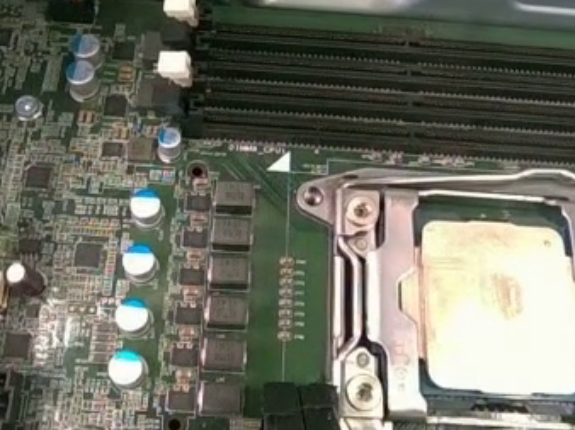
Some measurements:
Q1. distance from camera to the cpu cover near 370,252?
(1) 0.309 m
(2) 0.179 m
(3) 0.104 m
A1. 2

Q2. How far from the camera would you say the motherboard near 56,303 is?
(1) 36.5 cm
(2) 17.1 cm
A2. 2

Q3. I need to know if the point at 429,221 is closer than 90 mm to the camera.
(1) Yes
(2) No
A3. 2

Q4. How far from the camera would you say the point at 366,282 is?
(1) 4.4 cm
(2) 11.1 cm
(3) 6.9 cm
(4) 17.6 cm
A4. 4

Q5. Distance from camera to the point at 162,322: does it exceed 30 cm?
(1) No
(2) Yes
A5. 1

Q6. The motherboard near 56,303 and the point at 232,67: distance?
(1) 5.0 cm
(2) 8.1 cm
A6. 2

